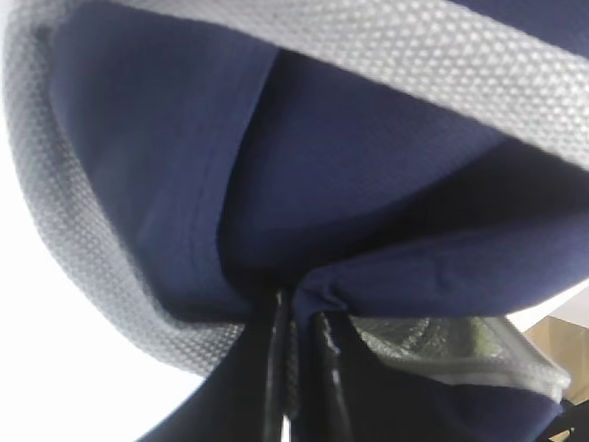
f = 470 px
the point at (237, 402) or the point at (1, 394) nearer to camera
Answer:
the point at (237, 402)
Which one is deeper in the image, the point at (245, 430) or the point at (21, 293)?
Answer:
the point at (21, 293)
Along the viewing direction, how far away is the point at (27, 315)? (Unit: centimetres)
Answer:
20.6 centimeters
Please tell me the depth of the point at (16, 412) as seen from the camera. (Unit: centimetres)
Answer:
21.0 centimeters
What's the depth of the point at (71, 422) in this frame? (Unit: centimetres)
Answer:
22.3 centimeters
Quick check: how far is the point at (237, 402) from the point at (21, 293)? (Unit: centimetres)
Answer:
16.9 centimeters
